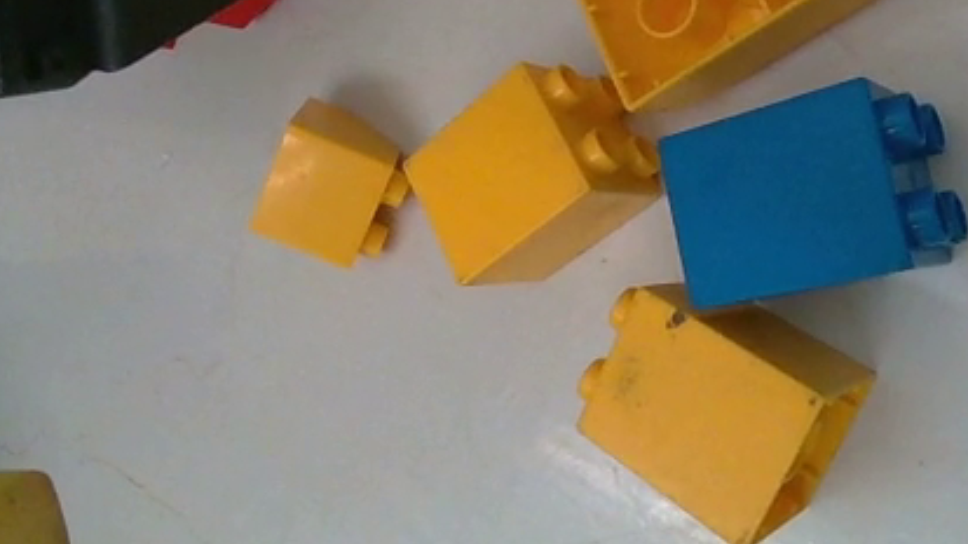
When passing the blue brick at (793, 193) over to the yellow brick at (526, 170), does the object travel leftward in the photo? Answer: yes
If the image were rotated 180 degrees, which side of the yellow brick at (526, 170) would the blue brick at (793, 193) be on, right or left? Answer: left
